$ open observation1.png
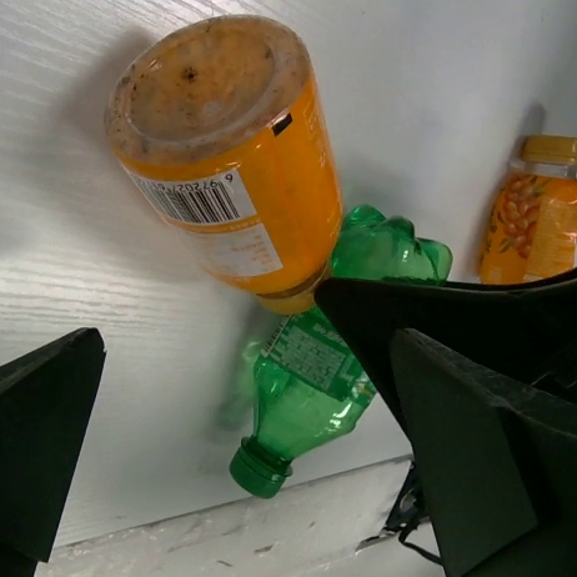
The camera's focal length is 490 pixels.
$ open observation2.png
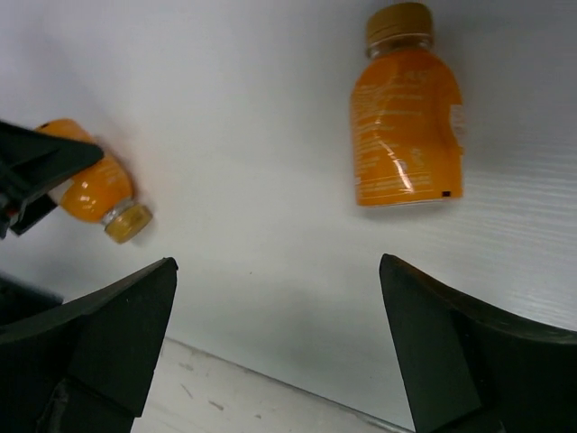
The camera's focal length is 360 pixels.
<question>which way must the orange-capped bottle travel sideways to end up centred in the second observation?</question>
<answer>left</answer>
